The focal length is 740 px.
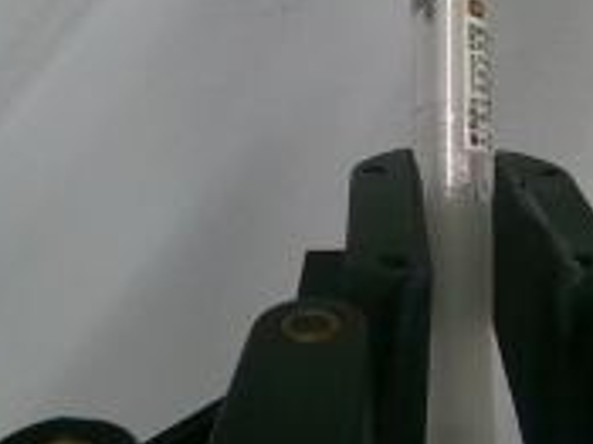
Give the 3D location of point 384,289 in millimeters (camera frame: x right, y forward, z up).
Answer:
(10, 79, -7)

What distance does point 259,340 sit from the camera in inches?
2.87

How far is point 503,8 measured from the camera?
7.24 inches

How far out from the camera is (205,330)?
0.174 meters

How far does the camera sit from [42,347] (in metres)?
0.174

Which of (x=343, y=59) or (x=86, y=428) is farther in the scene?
(x=343, y=59)

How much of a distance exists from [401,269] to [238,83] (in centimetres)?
11.2

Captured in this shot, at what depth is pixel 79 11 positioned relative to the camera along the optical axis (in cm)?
18.6

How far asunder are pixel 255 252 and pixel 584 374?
10.6 centimetres

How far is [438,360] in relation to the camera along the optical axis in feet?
0.317

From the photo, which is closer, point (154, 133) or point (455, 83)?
point (455, 83)

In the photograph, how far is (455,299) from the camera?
0.097 m

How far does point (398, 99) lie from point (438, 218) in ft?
0.290

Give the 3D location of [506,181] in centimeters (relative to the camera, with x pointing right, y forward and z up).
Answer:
(2.8, 9.6, 0.5)

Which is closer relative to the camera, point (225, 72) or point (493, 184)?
point (493, 184)

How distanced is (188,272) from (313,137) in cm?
4.3

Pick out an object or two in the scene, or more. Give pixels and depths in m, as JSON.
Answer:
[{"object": "pen", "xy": [455, 140], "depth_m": 0.096}]

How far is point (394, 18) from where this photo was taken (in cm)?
18.4
